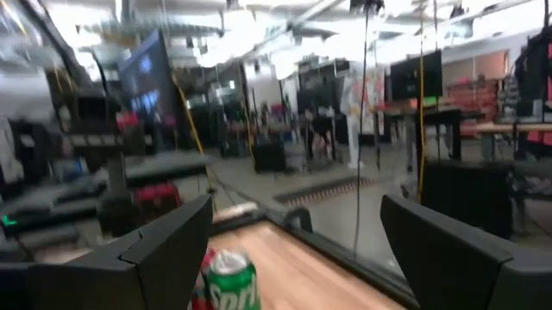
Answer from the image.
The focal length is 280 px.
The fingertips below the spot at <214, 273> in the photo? No.
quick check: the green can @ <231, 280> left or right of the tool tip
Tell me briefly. Should be left.
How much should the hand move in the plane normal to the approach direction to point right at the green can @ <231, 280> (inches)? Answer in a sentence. Move 2.5 inches left and 8.2 inches down.
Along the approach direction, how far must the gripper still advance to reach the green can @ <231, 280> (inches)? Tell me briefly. 6.8 inches or so.
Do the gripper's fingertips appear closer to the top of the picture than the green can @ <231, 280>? Yes.
